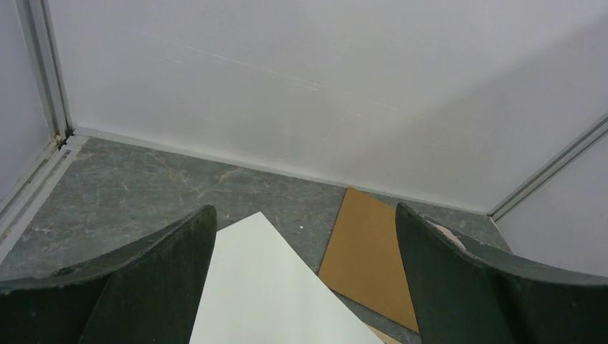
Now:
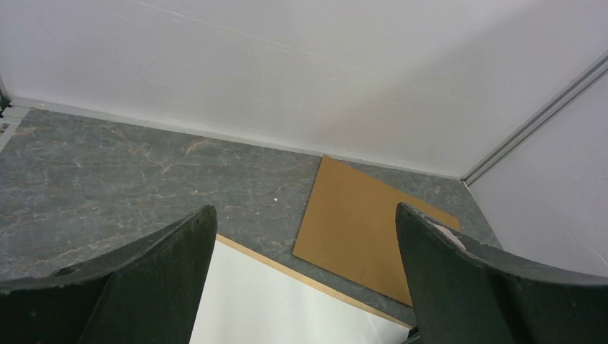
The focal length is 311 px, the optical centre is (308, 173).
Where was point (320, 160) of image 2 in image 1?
[345, 191]
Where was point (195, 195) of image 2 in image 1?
[226, 219]
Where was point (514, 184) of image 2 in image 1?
[543, 221]
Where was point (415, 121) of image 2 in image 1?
[438, 155]
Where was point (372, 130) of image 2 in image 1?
[396, 163]
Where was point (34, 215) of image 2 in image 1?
[86, 231]
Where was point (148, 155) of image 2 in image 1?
[185, 181]
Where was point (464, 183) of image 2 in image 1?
[491, 218]
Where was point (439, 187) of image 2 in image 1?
[464, 221]
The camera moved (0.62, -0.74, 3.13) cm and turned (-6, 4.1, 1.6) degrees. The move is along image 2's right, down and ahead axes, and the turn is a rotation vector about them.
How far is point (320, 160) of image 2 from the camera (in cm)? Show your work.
Match in image 1: (345, 191)
Lens distortion: small
With the camera's turn undone = (345, 191) rotated by (6, -4.1, -1.6) degrees = (323, 158)
Disparity in x = 323 - 320 = 3 px, too small to triangulate
Depth by eye ≈ 77.8 cm
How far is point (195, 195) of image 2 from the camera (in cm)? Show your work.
Match in image 1: (226, 219)
Lens distortion: small
With the camera's turn undone = (226, 219) rotated by (6, -4.1, -1.6) degrees = (204, 189)
Disparity in x = 204 - 195 = 9 px, too small to triangulate
Depth by eye ≈ 57.9 cm
